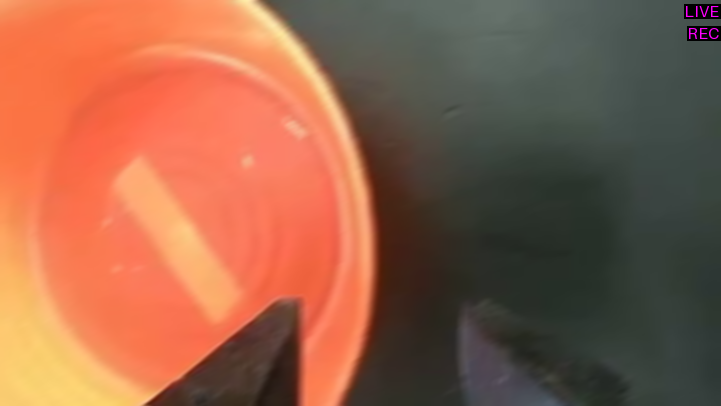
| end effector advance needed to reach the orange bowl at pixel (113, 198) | 56 mm |
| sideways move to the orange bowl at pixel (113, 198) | Left by 64 mm |
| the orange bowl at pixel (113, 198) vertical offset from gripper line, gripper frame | Up by 4 mm |
